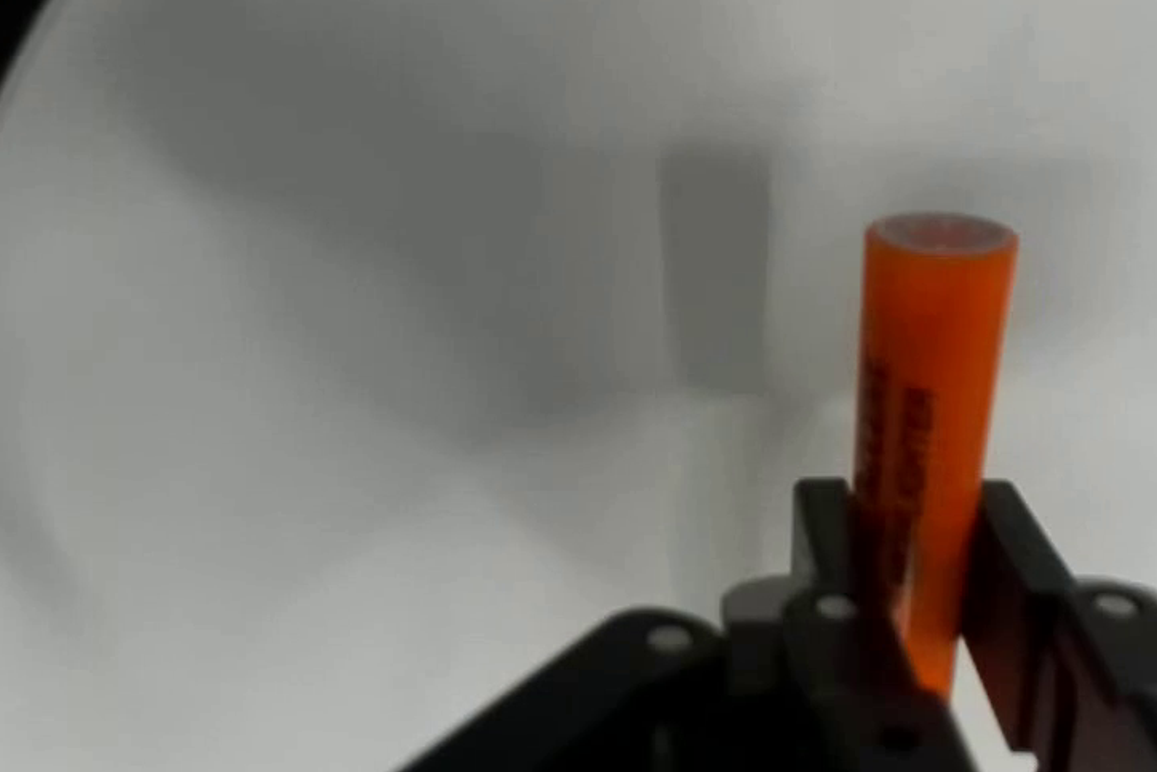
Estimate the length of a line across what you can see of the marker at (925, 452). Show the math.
Physical size ≈ 1.7 cm
Edge pixels: (856, 442), (984, 462)
Apparent size = √((984 − 856)² + (462 − 442)²) = 130 px
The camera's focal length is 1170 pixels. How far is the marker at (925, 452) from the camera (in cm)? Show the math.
Distance from the camera = focal length × physical size ÷ apparent size = 1170 × 1.7 ÷ 130 = 15.3 cm
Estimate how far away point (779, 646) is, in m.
0.123
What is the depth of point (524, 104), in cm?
20.0
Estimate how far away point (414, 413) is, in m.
0.222
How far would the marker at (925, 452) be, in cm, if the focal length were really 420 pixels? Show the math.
Distance from the camera = focal length × physical size ÷ apparent size = 420 × 1.7 ÷ 130 = 5.5 cm
